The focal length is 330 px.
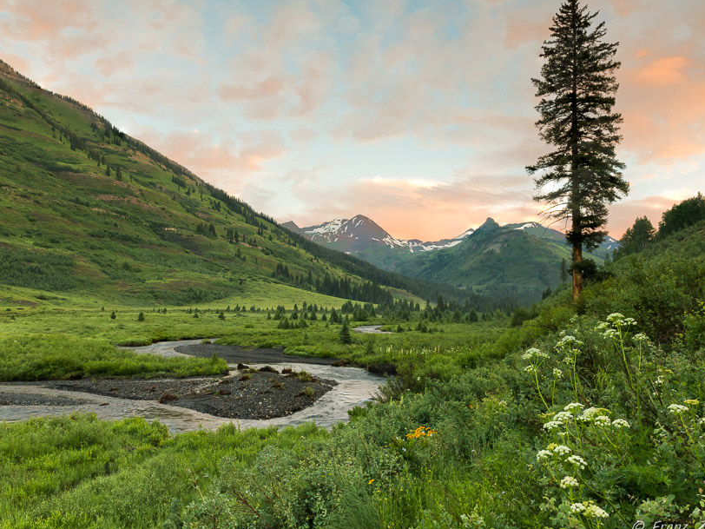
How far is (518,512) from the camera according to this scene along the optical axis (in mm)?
3121

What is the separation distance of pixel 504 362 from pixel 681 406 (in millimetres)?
11029

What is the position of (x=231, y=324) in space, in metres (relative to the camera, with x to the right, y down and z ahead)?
(-25.91, 12.91, 70.67)

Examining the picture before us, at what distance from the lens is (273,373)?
96.1 feet

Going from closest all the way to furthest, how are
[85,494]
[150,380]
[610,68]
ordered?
1. [85,494]
2. [610,68]
3. [150,380]

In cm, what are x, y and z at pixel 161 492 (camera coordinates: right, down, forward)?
(-468, 556, 807)

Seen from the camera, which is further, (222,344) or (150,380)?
(222,344)

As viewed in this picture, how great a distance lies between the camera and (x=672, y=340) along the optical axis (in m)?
8.04

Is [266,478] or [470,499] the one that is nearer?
[470,499]

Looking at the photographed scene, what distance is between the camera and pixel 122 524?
265 inches

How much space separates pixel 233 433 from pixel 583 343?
44.2 ft

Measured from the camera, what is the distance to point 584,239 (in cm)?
2135

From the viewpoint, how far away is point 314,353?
41593 mm

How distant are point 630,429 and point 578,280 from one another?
67.8 ft

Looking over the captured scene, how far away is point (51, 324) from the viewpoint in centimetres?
5134

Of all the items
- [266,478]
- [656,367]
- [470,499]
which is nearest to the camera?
[470,499]

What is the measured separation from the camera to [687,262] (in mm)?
10800

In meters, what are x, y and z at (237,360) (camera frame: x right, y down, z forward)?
(-12.86, 10.79, 36.95)

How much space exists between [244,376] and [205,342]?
2623 centimetres

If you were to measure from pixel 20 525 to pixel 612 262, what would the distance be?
96.3 metres

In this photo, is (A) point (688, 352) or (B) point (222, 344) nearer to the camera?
(A) point (688, 352)

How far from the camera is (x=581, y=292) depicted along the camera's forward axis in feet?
60.8

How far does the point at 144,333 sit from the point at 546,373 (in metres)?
57.8
